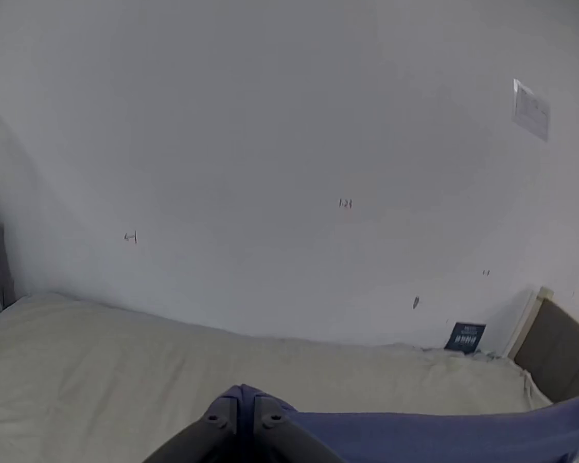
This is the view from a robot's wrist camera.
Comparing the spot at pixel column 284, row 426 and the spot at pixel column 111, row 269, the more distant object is the spot at pixel column 111, row 269.
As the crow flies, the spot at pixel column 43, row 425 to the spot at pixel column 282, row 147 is 90.8 centimetres.
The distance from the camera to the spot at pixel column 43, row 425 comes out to 35.5 centimetres.
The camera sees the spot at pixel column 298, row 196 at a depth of 84.1 centimetres.
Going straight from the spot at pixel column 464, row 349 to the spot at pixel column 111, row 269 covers 140.3 centimetres.
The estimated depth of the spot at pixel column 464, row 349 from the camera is 102.4 centimetres.
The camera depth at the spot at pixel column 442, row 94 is 78.0 centimetres.
